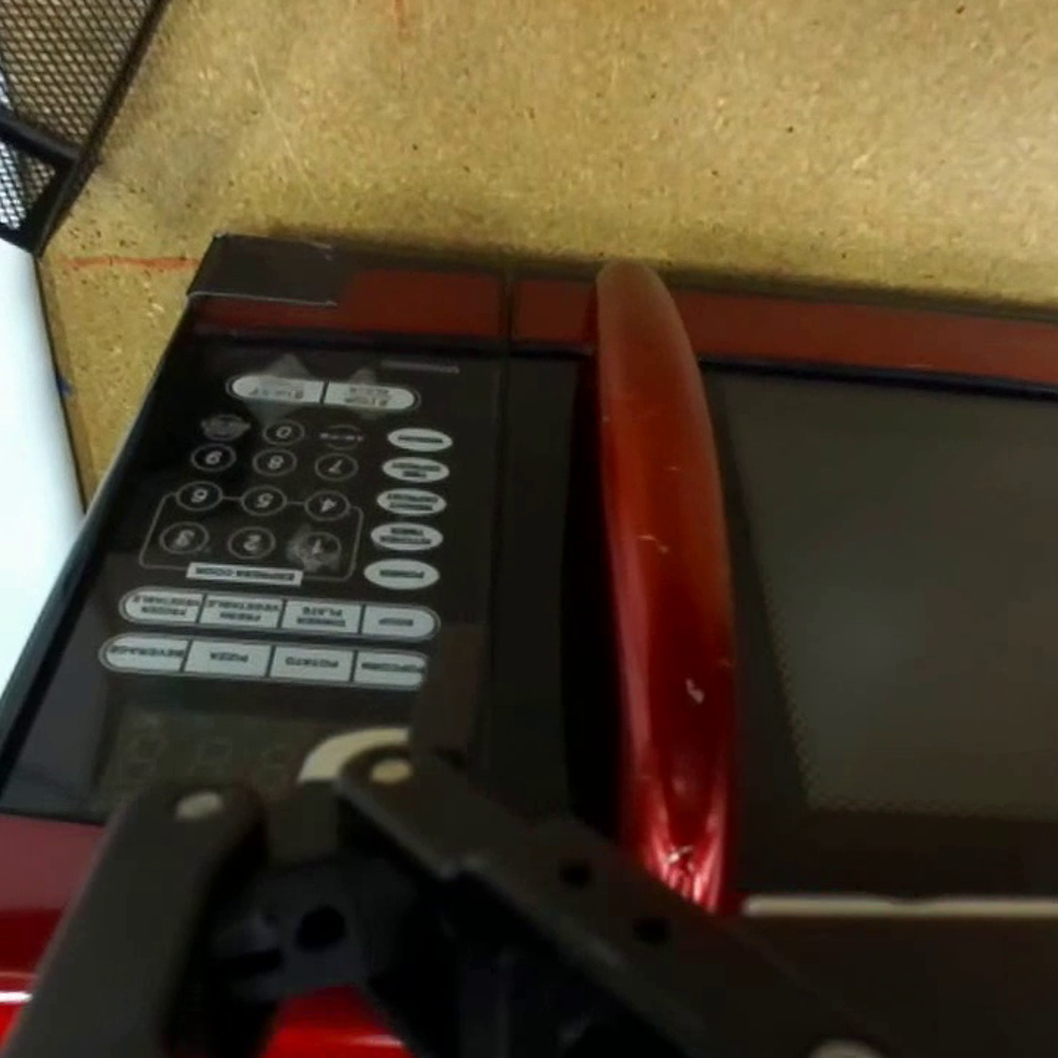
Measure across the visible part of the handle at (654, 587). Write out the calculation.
Real size ≈ 2.3 cm
Endpoints: (610, 590), (730, 583)
Size in the image = √((730 - 610)² + (590 - 583)²) = 120 px
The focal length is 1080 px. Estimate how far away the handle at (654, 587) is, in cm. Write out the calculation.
Distance from the camera = focal length × real size / size in the image = 1080 × 2.3 / 120 = 20.7 cm
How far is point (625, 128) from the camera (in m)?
0.363
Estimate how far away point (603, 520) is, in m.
0.231
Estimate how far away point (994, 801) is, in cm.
23.5
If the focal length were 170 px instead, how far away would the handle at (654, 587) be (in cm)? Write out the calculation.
Distance from the camera = focal length × real size / size in the image = 170 × 2.3 / 120 = 3.3 cm
